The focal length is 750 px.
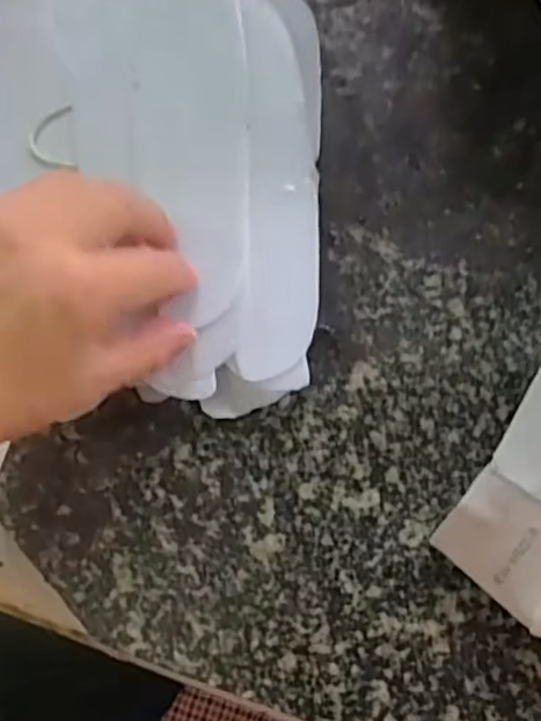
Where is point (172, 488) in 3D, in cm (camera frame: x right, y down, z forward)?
(-4.1, 5.4, 30.8)

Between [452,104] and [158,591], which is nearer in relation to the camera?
[158,591]

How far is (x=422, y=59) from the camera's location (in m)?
0.373

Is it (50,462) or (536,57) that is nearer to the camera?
(50,462)

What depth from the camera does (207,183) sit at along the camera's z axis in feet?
1.052

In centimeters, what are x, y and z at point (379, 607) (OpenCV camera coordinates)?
(4.5, 10.1, 29.2)

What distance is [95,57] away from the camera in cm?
34.6

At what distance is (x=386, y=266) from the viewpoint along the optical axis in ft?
1.116

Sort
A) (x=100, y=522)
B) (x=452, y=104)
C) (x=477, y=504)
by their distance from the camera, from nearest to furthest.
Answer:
(x=477, y=504) < (x=100, y=522) < (x=452, y=104)

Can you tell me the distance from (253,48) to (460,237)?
11.5 centimetres

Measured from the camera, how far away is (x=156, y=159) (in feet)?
1.064

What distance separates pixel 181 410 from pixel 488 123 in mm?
192

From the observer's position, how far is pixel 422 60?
373mm

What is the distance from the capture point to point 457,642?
286 millimetres

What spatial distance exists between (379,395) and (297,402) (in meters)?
0.035

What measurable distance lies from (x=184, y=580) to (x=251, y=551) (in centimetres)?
3.0

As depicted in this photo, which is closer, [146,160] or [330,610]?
[330,610]

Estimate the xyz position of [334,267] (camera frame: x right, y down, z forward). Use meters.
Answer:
(0.029, -0.038, 0.340)

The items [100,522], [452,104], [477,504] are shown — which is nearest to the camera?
[477,504]

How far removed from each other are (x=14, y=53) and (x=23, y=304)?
0.176m

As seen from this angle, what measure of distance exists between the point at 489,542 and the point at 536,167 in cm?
17.9

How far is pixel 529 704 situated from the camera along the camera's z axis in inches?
10.92

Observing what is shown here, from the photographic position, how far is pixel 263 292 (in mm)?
311
